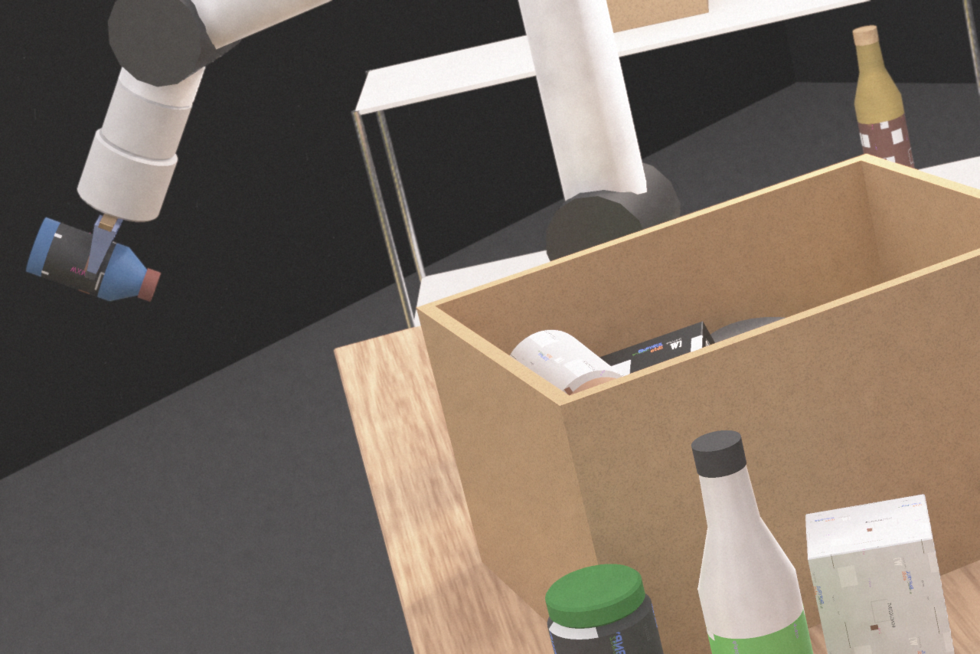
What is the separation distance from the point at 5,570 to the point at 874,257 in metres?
2.619

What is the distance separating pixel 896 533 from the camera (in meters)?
1.476

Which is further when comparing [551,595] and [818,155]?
[818,155]

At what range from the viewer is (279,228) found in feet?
16.666

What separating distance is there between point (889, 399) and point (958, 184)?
0.237 meters

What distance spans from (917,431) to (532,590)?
31.8cm

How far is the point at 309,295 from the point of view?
515.0 cm

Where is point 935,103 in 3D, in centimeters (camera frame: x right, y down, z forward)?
(108.3, -54.5, 567.1)

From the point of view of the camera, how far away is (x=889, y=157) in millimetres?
2975

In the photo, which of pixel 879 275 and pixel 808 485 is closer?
pixel 808 485

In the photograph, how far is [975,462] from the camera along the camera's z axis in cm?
164.5

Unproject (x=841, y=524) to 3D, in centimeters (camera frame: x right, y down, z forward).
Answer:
(22.7, 12.8, 150.7)

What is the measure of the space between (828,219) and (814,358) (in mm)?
333

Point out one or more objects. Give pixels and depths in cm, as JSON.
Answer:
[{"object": "bottle", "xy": [743, 560], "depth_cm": 137.8}]

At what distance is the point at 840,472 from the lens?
160.9 cm

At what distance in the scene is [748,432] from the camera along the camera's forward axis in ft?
5.171

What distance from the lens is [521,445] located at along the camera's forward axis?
1.641 m

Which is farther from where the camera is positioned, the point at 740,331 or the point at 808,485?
the point at 740,331
